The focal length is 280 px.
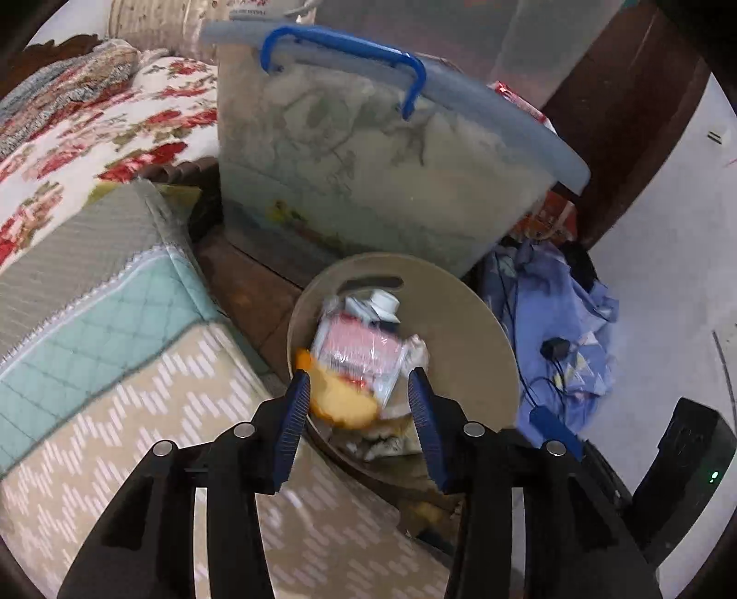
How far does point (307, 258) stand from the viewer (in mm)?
399

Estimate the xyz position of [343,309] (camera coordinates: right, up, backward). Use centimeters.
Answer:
(-1.7, 0.1, -27.6)

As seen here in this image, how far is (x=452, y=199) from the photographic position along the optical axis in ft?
0.820

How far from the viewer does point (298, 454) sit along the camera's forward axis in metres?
0.143

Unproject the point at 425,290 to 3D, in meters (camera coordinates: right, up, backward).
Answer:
(0.070, 0.022, -0.303)

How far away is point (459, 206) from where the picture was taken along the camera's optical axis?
25.3cm

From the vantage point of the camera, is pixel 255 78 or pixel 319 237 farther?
pixel 319 237

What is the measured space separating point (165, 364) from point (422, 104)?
27.8 cm

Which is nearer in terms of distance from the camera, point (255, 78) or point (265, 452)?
point (265, 452)

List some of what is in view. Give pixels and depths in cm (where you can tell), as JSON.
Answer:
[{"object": "orange peel", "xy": [341, 401], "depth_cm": 21.4}, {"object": "clear storage box", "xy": [369, 175]}, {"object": "beige bin", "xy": [461, 323], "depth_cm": 30.2}, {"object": "pink-white packet", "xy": [357, 350], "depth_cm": 24.3}]

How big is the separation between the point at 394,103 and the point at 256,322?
0.366m

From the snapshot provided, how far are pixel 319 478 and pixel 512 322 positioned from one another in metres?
0.481

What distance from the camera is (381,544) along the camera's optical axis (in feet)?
0.400

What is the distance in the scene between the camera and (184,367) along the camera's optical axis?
0.499 feet

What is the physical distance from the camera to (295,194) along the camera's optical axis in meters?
0.320

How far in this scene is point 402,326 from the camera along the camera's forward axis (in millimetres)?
338

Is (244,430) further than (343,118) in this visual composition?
No

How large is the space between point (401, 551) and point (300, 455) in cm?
8.7
